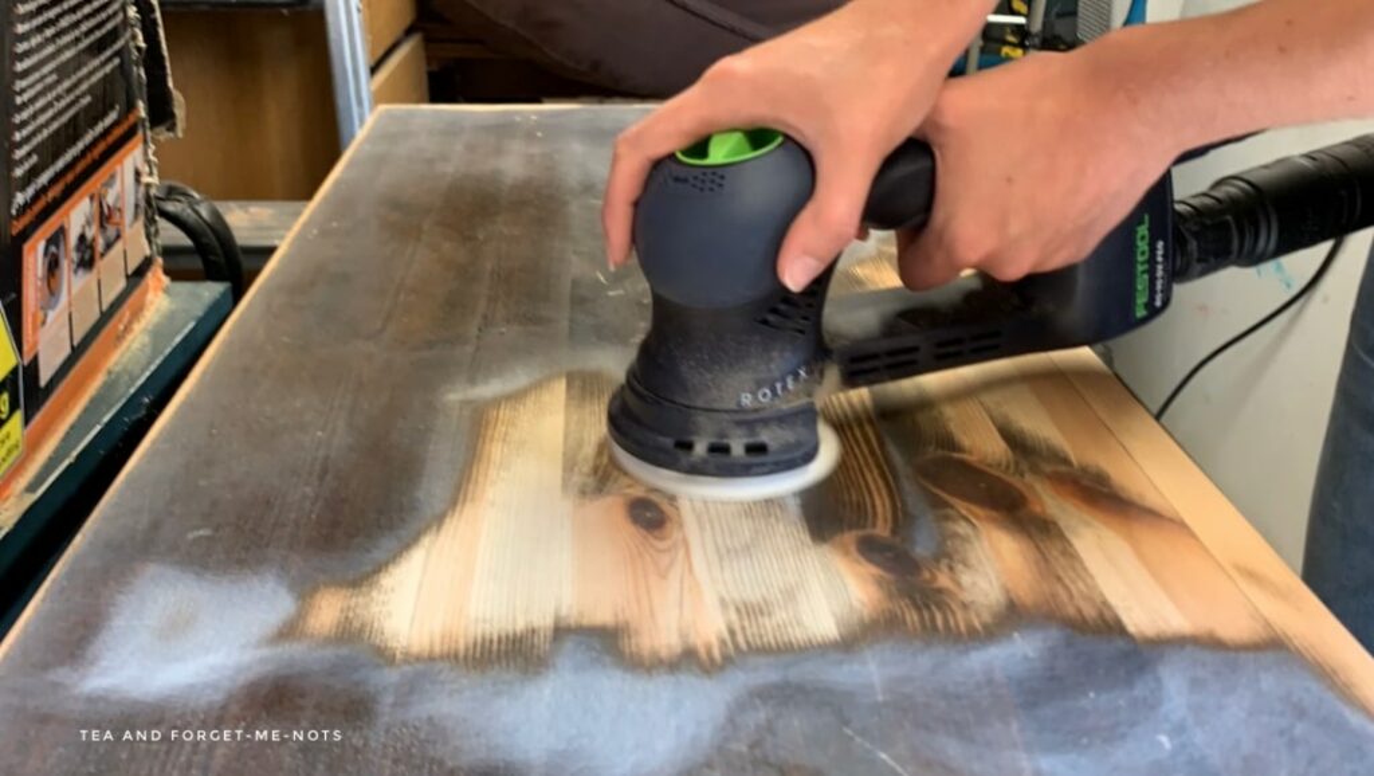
How far are the spot at pixel (511, 308) and the white sanding pad at (737, 485) from each other?
(A) 19.4 cm (B) 10.7 cm
(A) 19.4 cm
What's the distance from my viewpoint to the white sanding pad?
(A) 73.2 cm (B) 33.4 cm
(A) 73.2 cm
Estimate the distance between the camera and the spot at pixel (1047, 104).
(A) 117.6 cm (B) 70.8 cm (C) 42.6 cm (D) 195.4 cm
(B) 70.8 cm
What's the range from the camera to the spot at pixel (458, 638)?
(A) 65.1 cm (B) 30.6 cm
(A) 65.1 cm
which of the spot at pixel (690, 126) and the spot at pixel (511, 308) does the camera see from farther away
(A) the spot at pixel (511, 308) (B) the spot at pixel (690, 126)
(A) the spot at pixel (511, 308)
Not the pixel distance, the real one: how far is the spot at pixel (1047, 104) from the spot at pixel (458, 638)?
(A) 28.6 cm (B) 59.3 cm (C) 123.1 cm
(A) 28.6 cm
